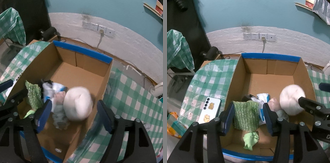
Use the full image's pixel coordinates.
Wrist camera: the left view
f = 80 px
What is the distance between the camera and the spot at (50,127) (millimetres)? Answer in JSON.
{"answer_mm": 215}
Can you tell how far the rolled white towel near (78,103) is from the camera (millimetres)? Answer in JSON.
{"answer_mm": 173}
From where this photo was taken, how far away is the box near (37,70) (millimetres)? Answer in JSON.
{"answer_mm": 238}
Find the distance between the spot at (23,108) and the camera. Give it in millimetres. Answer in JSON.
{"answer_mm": 219}
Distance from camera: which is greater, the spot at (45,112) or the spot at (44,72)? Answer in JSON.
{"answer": "spot at (44,72)"}
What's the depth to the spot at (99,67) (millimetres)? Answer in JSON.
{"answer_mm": 265}
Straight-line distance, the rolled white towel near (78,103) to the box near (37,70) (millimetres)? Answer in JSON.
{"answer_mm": 184}
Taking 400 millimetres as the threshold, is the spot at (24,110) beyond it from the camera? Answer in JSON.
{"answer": false}
